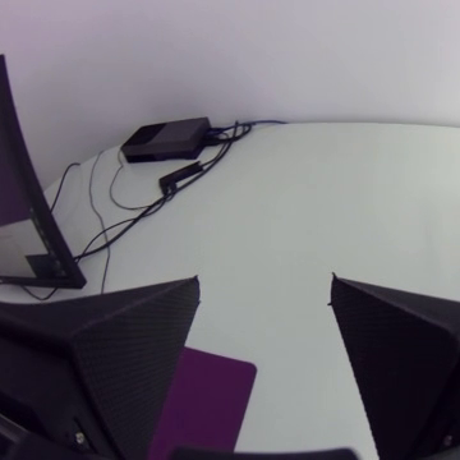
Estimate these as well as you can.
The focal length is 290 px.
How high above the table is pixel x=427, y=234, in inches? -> 0.0
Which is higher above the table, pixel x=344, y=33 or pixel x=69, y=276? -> pixel x=344, y=33
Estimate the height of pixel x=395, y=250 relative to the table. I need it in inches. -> 0.0
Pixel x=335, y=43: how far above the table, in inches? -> 7.8
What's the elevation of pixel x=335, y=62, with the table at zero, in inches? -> 6.0
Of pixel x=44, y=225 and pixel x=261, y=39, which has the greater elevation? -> pixel x=261, y=39
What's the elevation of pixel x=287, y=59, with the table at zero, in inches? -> 6.7
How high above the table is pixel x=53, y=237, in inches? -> 5.9
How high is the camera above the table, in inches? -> 13.7
